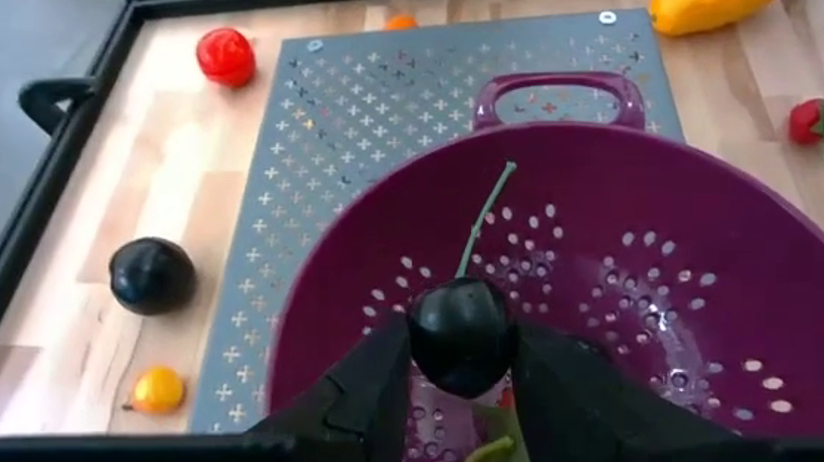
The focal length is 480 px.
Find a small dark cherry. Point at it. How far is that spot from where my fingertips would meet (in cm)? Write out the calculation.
Where the fingertips would meet: at (460, 336), depth ≈ 11.0 cm
Small dark cherry: at (459, 337), depth ≈ 9.8 cm
Ahead = object depth − fingertip depth = 9.8 − 11.0 = -1.2 cm
Right of the fingertips ≈ -0.1 cm
Down from the fingertips ≈ -0.2 cm
Total distance = √(ahead² + right² + down²) = √((-1.2)² + (-0.1)² + (-0.2)²) = 1.2 cm
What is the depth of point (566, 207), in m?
0.165
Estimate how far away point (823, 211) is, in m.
0.336
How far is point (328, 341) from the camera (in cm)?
14.5
